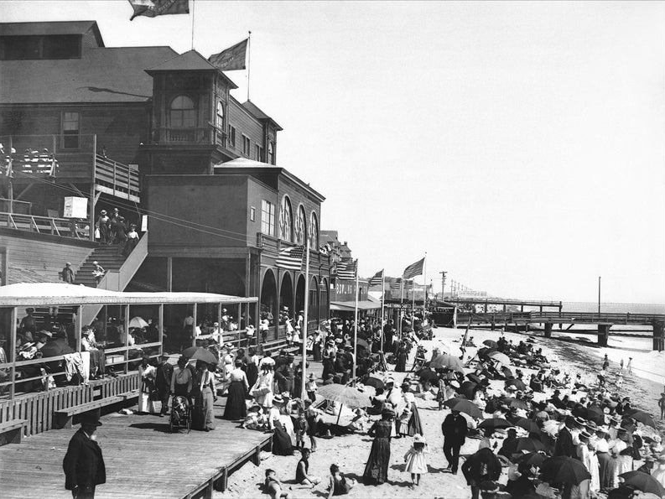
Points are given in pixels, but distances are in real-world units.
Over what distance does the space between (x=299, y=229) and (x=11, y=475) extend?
2994cm

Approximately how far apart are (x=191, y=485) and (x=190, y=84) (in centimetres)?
2833

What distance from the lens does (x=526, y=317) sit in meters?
66.8

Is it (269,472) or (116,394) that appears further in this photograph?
(116,394)

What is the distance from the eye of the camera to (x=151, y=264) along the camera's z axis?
28.7m

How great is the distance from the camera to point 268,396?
49.0 ft

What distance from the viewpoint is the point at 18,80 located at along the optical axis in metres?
37.2

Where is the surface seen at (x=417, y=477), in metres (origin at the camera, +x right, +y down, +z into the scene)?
(1.81, 4.88, 12.26)

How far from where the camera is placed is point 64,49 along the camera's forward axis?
127ft

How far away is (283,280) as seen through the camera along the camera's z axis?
3550 cm

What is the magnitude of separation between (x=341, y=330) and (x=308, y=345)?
1059 centimetres

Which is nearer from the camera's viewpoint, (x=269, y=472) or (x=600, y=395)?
(x=269, y=472)

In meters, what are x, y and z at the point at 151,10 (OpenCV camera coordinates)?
(-5.72, -7.55, 18.10)

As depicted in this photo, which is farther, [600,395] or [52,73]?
[52,73]

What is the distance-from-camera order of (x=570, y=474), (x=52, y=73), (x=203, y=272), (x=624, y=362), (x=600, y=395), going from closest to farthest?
1. (x=570, y=474)
2. (x=600, y=395)
3. (x=203, y=272)
4. (x=52, y=73)
5. (x=624, y=362)

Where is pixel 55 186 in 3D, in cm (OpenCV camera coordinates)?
(-1416, -322, 2931)

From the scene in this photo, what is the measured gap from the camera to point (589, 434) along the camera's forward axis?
13.7 metres

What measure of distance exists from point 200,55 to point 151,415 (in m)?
25.0

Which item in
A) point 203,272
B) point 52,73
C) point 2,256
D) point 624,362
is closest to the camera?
point 2,256

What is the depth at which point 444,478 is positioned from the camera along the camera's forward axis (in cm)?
1289

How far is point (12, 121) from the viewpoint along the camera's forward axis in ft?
119

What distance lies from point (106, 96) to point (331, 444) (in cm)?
2908

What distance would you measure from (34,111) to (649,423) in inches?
1432
